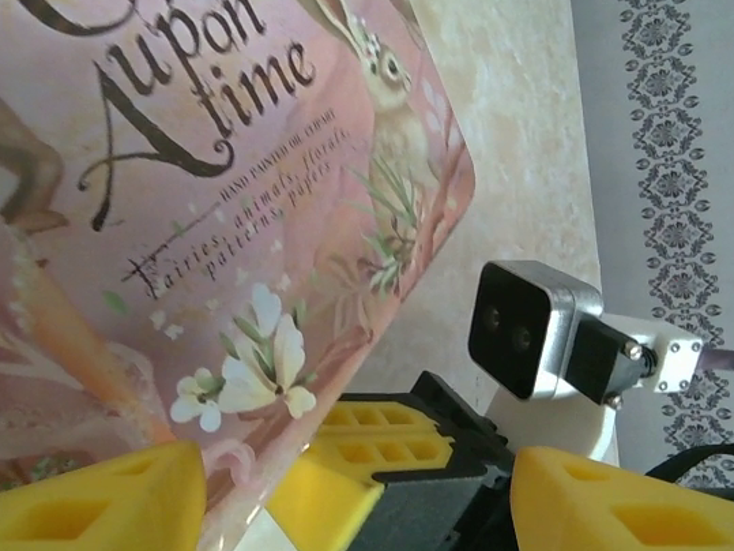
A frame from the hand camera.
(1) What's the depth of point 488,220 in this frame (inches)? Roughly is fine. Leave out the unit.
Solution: 16
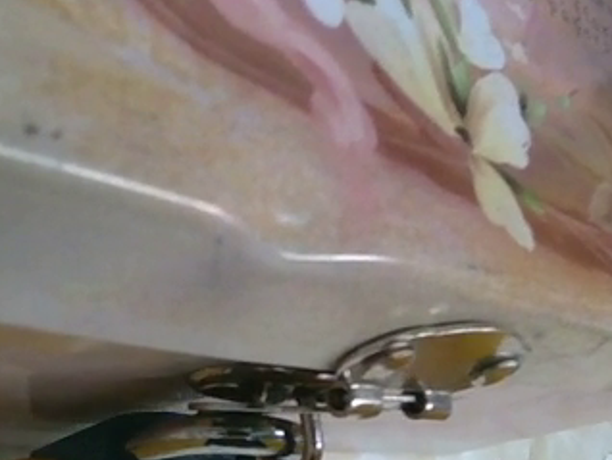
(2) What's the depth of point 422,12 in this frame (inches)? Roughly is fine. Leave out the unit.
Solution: 3
